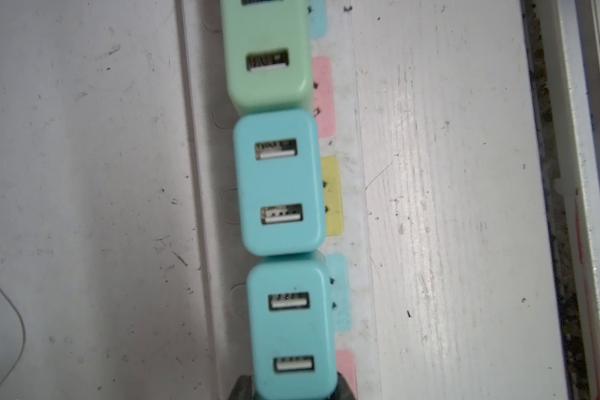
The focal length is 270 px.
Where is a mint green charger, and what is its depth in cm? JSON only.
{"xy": [265, 54], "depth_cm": 8.1}
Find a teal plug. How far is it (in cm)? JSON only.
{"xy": [292, 332], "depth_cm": 8.2}
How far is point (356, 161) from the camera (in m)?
0.123
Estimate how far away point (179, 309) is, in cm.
16.1
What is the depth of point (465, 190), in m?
0.149
